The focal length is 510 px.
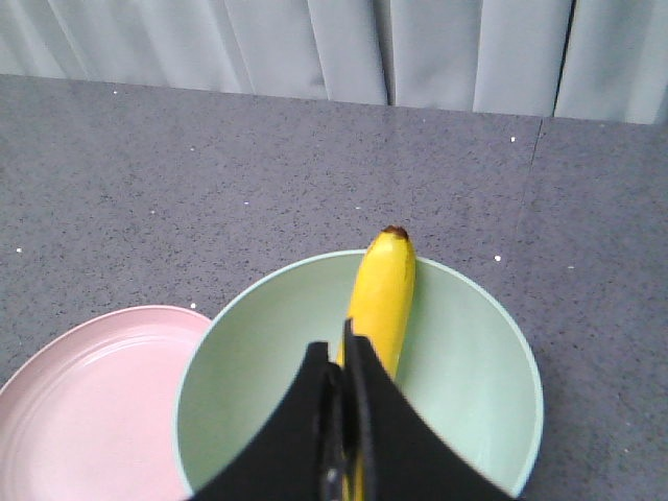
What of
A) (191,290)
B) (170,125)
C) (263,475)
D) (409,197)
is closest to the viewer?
(263,475)

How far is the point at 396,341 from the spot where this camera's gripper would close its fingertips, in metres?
0.209

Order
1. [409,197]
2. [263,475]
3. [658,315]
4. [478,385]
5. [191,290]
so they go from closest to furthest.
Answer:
[263,475] < [478,385] < [658,315] < [191,290] < [409,197]

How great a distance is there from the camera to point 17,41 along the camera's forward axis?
33.91 inches

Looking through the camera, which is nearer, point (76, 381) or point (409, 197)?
point (76, 381)

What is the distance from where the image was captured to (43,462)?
37.3 centimetres

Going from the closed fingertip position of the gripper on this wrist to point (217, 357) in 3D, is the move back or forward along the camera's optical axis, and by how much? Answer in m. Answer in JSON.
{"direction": "forward", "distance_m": 0.208}

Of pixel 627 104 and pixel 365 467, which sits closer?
pixel 365 467

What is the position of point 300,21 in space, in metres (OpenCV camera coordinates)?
(-0.038, -0.266, 0.635)

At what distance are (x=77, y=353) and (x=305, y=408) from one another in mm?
407

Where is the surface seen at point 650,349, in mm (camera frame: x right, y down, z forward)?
(232, 80, 376)

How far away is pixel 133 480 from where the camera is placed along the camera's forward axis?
1.162 ft

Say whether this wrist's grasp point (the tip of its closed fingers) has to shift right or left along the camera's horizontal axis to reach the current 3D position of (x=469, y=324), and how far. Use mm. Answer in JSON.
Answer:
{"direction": "right", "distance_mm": 84}

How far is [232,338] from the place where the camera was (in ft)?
1.098

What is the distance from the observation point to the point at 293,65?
685 millimetres

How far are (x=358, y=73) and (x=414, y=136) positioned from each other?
115mm

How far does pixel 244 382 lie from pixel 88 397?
151 mm

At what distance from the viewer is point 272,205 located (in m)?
0.561

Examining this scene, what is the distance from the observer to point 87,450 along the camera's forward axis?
1.234 ft

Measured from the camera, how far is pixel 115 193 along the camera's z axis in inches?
24.41

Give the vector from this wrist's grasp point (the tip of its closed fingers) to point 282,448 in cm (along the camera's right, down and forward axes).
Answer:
(-1.0, -0.2, -4.4)

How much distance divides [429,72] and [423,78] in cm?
1.1

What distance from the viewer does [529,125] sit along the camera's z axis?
0.597 m

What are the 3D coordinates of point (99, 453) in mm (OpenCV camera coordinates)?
(-167, 155, 374)

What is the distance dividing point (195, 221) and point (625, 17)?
47.8 cm

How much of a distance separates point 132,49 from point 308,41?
30.2cm

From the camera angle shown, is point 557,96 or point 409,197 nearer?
point 409,197
